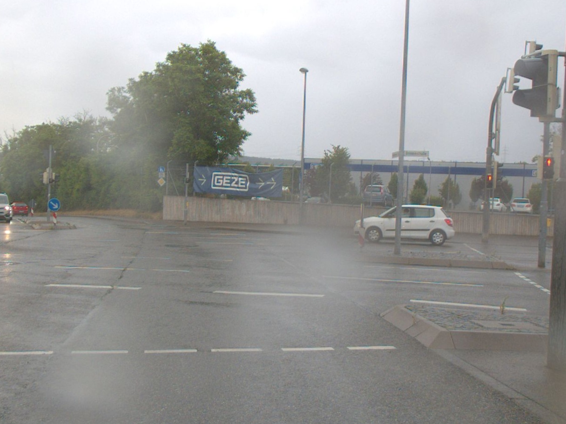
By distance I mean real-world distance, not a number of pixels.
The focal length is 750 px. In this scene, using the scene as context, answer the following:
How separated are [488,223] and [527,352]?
83.5ft

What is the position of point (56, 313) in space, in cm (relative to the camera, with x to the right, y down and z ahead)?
(-297, 127, 971)

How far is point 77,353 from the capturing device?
23.6 ft

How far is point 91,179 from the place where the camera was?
78734 mm

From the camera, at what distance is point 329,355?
24.3 feet

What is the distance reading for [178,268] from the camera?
52.7ft

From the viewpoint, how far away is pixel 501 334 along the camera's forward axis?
8.21m

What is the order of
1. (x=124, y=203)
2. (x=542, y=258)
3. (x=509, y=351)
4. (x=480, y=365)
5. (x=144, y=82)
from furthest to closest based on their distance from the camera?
(x=124, y=203), (x=144, y=82), (x=542, y=258), (x=509, y=351), (x=480, y=365)

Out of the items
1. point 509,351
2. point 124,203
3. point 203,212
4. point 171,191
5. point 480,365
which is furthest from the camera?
point 124,203

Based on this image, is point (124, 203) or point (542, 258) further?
point (124, 203)

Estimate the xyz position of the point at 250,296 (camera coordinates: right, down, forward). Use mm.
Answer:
(-507, 1251, 11654)

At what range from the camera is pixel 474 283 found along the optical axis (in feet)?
48.6

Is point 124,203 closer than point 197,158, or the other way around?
point 197,158

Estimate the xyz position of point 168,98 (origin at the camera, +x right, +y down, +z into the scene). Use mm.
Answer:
(-8209, -7796, 53504)

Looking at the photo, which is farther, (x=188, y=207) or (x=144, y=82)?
(x=144, y=82)

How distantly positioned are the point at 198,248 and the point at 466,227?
12.0 meters

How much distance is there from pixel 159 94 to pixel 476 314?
43316mm

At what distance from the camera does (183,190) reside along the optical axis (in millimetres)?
49180

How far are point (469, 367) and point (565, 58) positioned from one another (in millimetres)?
2882

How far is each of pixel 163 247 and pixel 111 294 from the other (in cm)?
1160

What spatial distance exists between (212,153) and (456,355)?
4376 centimetres

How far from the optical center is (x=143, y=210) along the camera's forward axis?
185 feet

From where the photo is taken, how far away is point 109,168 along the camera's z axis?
71.5 m
